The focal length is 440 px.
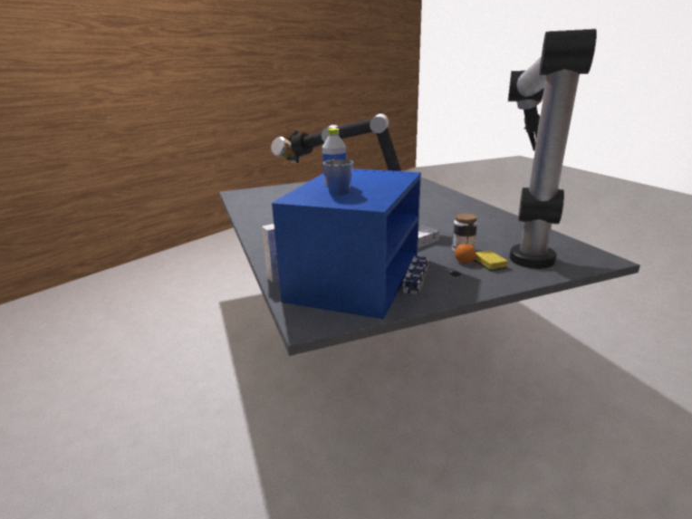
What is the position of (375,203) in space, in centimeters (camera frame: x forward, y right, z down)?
(109.9, 7.4, -14.1)

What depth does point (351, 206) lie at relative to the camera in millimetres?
1076

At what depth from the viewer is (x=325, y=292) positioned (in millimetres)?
1176

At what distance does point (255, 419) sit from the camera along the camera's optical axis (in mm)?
1842

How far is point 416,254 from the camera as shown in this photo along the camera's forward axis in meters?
1.493

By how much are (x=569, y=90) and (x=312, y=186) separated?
0.738m

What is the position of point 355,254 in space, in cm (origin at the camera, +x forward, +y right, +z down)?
(110.0, 2.4, -1.2)

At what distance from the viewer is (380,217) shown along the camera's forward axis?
103.8 centimetres

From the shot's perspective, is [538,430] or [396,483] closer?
[396,483]

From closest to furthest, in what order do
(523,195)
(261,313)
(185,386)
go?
(523,195) < (185,386) < (261,313)

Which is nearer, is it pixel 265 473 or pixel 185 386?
pixel 265 473

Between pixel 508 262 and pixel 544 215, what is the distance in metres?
0.195

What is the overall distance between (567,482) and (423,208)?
1.201 m

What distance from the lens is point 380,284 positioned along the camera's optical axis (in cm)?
110.8

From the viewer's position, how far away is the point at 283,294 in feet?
4.033

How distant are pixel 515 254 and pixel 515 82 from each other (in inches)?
24.94

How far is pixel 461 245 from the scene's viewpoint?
1437 millimetres

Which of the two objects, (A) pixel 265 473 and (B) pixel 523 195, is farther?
(A) pixel 265 473

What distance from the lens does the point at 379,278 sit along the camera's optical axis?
3.616 feet

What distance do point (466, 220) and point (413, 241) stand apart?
0.624 feet

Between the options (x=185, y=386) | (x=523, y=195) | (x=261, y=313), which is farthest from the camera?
(x=261, y=313)

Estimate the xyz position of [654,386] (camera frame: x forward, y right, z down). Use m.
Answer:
(1.967, 1.381, 0.568)

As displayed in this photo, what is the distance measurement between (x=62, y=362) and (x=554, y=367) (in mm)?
2472
